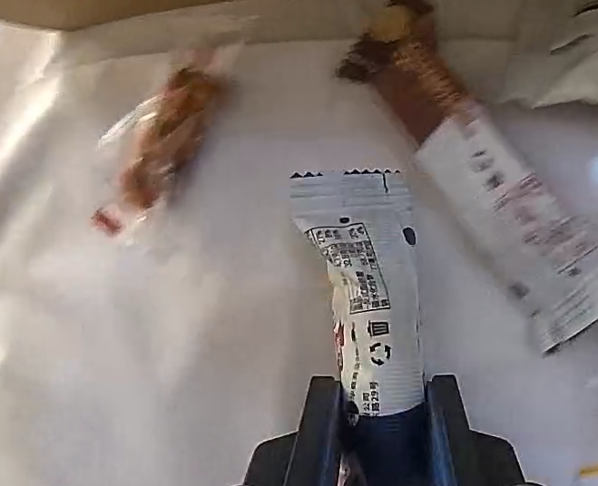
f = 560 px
<question>Is the spot at pixel (105, 297) more remote from the camera than the white bar at (366, 285)? True or false?</question>
<answer>True</answer>
<question>Tell me the distance from the viewpoint to the spot at pixel (230, 322). Answer in centimeters. Number only.</question>
<answer>14.4</answer>
<question>What's the distance from my viewpoint to the spot at pixel (499, 232)? Answer in centimeters. Number only.</question>
<answer>11.7</answer>
<question>distance from camera to the spot at pixel (22, 409)? Answer in centimeters. Number only.</question>
<answer>17.9</answer>
<question>What depth does the camera see the spot at pixel (597, 129) at? Answer in centimeters. Number only.</question>
<answer>11.1</answer>
